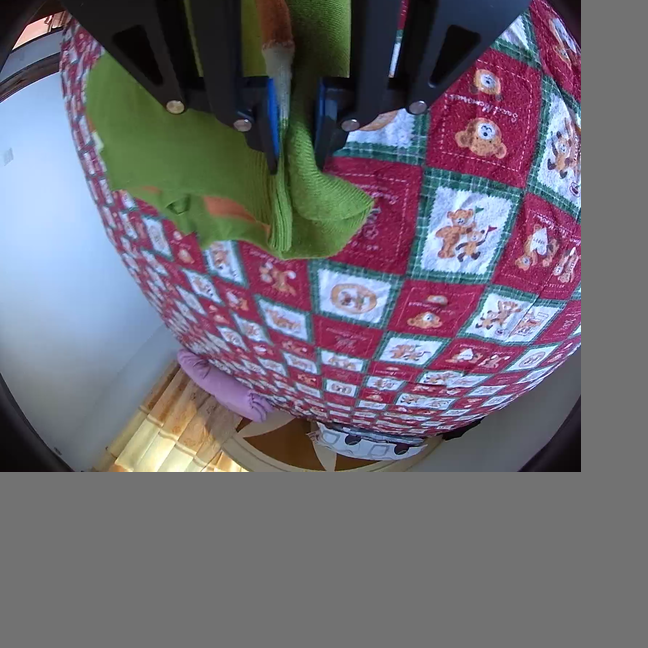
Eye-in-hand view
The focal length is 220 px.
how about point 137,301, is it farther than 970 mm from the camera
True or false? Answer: true
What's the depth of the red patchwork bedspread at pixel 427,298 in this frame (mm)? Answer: 183
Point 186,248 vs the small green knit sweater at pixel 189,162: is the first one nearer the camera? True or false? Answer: false
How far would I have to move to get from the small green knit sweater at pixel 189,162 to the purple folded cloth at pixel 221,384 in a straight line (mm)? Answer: 1116
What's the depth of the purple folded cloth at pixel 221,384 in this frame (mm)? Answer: 851
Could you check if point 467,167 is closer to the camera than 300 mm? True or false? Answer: true
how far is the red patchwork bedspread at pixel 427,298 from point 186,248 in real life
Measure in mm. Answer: 349
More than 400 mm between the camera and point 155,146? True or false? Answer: false
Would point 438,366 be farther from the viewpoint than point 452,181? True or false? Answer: true
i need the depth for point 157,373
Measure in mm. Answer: 1306
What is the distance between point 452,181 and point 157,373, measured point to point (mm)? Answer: 2207
